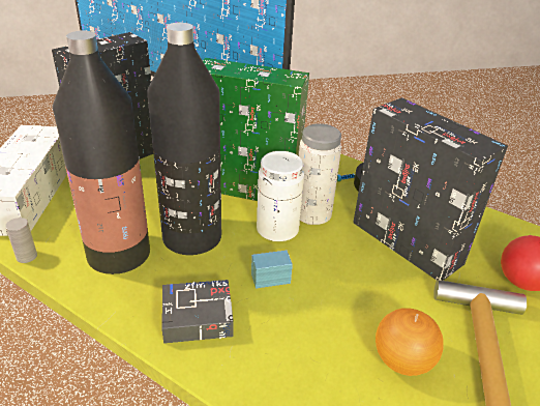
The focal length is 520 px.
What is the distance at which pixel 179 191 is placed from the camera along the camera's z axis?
2.201ft

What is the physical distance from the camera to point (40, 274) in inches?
27.31

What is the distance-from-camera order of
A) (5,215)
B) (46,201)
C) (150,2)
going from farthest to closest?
(150,2) → (46,201) → (5,215)

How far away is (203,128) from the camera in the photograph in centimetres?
62.6

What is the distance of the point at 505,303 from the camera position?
2.169 feet

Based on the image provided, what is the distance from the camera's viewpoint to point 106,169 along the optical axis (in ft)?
1.980

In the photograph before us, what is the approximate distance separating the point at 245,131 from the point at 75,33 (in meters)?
0.292

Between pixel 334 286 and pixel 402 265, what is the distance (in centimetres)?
11.2

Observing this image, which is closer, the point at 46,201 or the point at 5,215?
the point at 5,215

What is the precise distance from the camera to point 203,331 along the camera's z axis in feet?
2.004

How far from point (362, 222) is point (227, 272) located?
0.228 metres

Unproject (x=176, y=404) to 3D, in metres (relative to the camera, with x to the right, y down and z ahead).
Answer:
(-0.286, 0.614, 1.580)

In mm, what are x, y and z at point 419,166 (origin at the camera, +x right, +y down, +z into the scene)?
(194, -48, 668)

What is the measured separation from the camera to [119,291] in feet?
2.218

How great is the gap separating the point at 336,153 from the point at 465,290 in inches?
9.83

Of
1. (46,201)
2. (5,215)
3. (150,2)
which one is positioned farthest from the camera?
(150,2)

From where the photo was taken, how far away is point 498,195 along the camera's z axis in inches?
100.91

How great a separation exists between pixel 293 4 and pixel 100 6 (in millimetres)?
473

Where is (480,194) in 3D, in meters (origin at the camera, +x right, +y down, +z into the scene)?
(0.265, -0.011, 0.647)

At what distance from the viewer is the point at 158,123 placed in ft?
2.042

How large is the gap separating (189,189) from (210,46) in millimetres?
320
